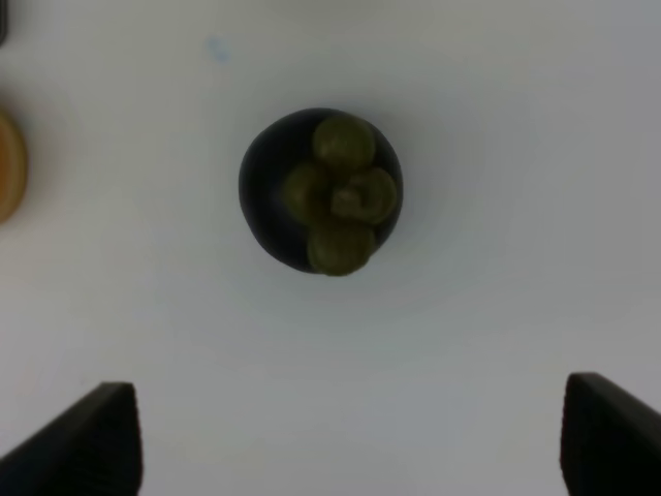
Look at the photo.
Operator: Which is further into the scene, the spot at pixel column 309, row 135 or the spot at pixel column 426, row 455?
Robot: spot at pixel column 426, row 455
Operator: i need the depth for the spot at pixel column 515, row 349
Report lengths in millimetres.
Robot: 286
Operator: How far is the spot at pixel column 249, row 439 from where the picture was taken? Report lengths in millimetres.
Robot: 290
